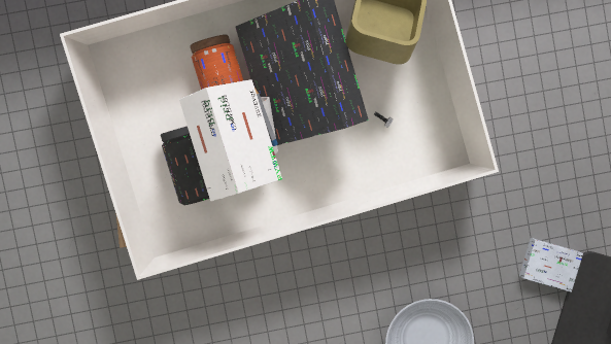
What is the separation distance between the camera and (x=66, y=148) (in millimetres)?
1442

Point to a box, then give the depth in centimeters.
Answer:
[230,139], 123.0 centimeters

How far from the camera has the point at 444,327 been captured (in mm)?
1489

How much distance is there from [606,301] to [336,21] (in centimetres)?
71.9

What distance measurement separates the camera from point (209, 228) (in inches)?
57.45

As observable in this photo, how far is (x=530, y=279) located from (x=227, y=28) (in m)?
0.70

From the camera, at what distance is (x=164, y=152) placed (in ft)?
4.57

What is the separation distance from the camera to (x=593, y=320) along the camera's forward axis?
4.901 ft

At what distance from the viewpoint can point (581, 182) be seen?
4.870 feet

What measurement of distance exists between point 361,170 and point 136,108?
0.41 metres

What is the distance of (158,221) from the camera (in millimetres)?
1455

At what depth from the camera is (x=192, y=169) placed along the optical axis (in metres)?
1.37

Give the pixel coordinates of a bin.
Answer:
[385,18]

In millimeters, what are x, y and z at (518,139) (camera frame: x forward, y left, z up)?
(1474, -387, 59)

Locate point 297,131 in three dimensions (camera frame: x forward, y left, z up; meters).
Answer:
(1.354, 0.014, 0.068)
